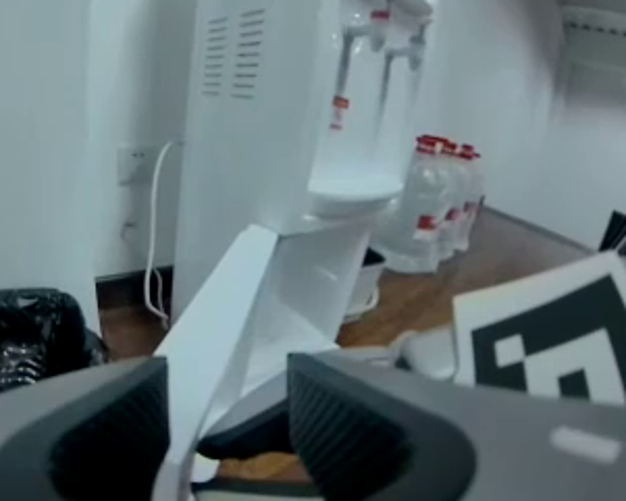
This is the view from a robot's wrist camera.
Question: What's the depth of the dispenser at x=292, y=71 in this frame, in mm?
Answer: about 307 mm

Question: Which would the camera see as farther away: the point at x=17, y=40 or the point at x=154, y=17?
Answer: the point at x=154, y=17

Question: Which of these is closer to the viewer: the point at x=437, y=63 or the point at x=204, y=304?
Answer: the point at x=204, y=304

Question: the point at x=38, y=175 vs the point at x=435, y=356, which is further away
Answer: the point at x=38, y=175

